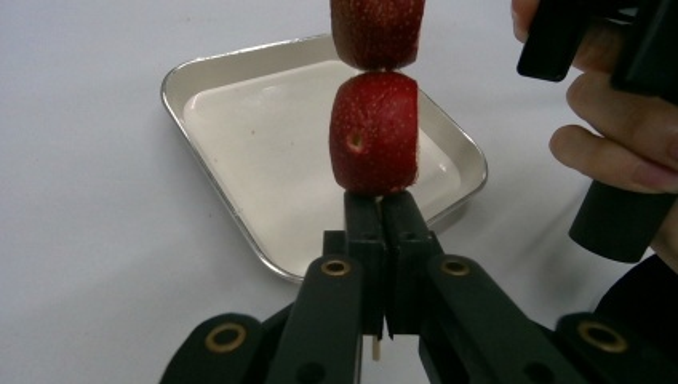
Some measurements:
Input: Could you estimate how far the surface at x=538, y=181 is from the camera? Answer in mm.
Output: 238
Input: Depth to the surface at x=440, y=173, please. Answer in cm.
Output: 21.7
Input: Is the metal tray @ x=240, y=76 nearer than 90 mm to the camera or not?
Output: No
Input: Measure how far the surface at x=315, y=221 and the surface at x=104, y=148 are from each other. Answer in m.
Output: 0.112
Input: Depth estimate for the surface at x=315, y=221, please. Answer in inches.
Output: 6.9
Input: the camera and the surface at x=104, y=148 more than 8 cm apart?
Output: Yes
